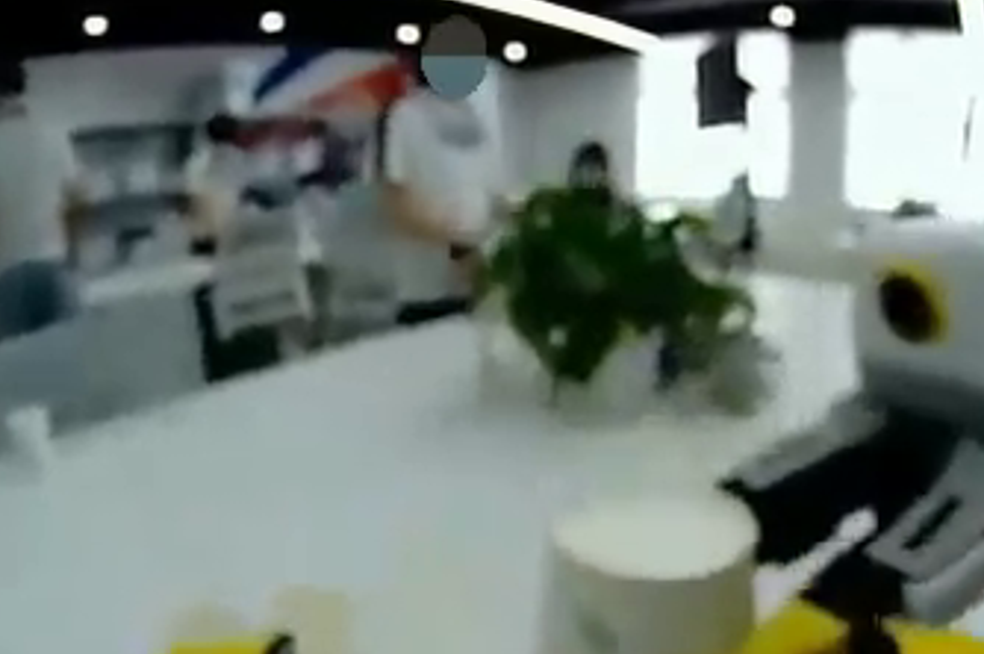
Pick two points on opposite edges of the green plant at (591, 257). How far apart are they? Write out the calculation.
True size ≈ 33.3 cm
Endpoints: (539, 192), (682, 369)
Size in the image = √((682 - 539)² + (369 - 192)²) = 228 px
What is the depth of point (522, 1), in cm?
426.0
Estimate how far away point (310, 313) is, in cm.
288.0
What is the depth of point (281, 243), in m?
2.75
